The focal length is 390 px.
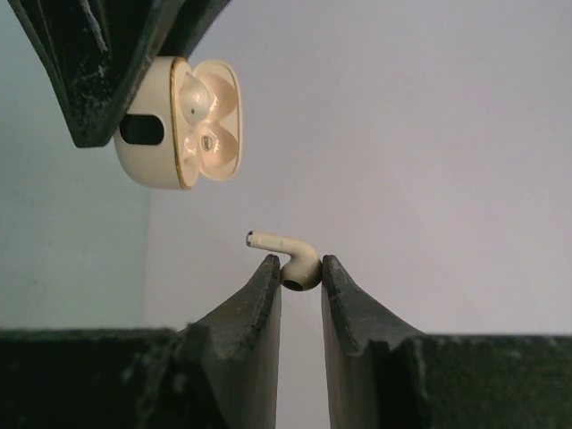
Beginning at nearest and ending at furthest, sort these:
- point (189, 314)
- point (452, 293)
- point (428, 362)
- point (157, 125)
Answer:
1. point (428, 362)
2. point (157, 125)
3. point (452, 293)
4. point (189, 314)

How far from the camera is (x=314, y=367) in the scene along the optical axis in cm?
68.9

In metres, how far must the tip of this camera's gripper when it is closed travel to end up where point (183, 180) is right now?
0.06

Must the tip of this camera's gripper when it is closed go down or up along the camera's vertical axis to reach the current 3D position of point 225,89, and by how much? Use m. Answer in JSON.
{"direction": "up", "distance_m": 0.073}

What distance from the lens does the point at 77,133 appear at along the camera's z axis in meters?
0.15

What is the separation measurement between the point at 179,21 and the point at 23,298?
44.3cm

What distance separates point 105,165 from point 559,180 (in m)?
0.79

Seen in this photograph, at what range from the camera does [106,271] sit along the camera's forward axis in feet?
2.06

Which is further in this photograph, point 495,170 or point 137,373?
point 495,170

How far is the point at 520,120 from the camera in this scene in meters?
0.70

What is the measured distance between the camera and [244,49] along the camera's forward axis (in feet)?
2.59

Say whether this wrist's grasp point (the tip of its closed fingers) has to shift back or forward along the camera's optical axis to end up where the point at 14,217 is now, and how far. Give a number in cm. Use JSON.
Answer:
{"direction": "forward", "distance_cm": 30.2}

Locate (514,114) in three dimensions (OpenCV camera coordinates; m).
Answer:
(0.431, -0.188, 0.704)

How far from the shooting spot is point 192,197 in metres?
0.76

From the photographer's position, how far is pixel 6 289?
44.0cm

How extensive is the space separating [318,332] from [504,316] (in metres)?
0.33

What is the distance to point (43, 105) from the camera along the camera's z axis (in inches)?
19.47

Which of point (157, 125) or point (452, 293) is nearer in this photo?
point (157, 125)

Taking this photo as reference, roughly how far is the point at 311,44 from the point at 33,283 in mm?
633

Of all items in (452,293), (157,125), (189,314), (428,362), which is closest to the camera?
(428,362)

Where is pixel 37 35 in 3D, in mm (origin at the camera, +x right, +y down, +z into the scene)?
(-84, -61, 133)

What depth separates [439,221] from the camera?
2.284ft

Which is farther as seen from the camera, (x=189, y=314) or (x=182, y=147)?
(x=189, y=314)

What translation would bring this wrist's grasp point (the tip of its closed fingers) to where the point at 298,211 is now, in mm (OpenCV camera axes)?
(20, -24, 582)

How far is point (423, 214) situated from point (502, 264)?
0.541 ft

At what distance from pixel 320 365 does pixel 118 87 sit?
2.116 ft

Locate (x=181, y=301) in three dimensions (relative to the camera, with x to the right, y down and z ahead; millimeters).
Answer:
(-196, 165, 735)
